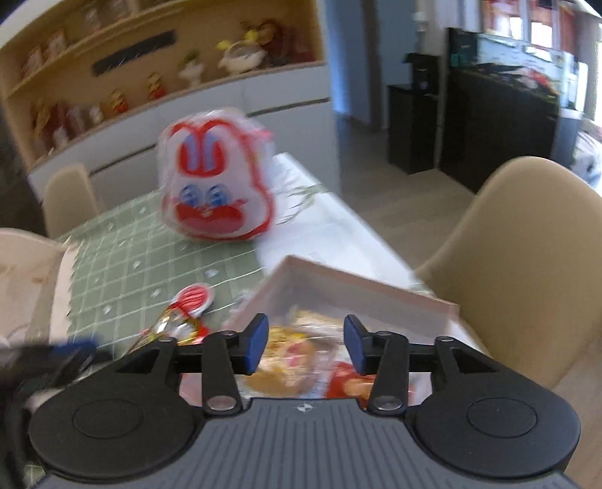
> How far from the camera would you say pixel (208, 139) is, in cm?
Approximately 35.5 centimeters.
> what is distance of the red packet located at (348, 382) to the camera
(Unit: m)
Approximately 0.227 meters.
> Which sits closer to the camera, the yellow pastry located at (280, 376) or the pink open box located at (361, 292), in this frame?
The yellow pastry.
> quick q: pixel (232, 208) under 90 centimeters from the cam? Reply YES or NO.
YES.
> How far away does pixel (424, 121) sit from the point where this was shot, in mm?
Approximately 1888 millimeters.
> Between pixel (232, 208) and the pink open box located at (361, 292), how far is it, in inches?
Approximately 9.0 inches.
